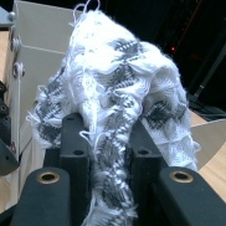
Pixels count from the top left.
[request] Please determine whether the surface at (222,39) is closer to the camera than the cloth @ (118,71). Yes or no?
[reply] no
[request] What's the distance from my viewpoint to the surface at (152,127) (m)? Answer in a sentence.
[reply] The distance between the lens and the surface at (152,127) is 0.096 m.
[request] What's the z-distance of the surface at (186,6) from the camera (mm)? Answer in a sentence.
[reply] In camera coordinates, the surface at (186,6) has a depth of 2082 mm.
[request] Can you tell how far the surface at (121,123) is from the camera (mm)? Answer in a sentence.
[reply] The distance between the lens and the surface at (121,123) is 83 mm.
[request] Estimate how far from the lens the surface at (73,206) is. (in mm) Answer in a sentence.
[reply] The surface at (73,206) is at a depth of 77 mm.
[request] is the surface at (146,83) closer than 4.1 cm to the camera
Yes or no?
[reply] no
